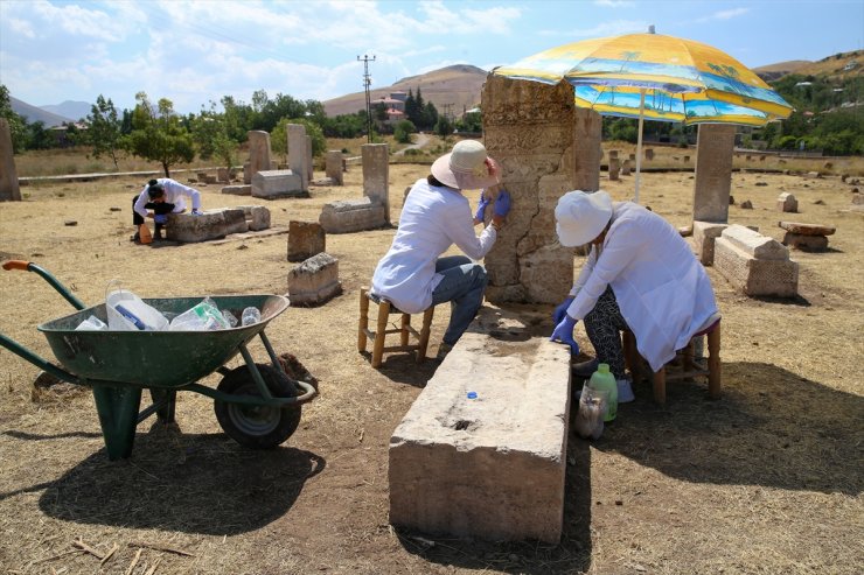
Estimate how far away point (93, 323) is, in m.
3.318
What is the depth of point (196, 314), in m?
3.441
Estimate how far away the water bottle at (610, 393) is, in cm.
381.2
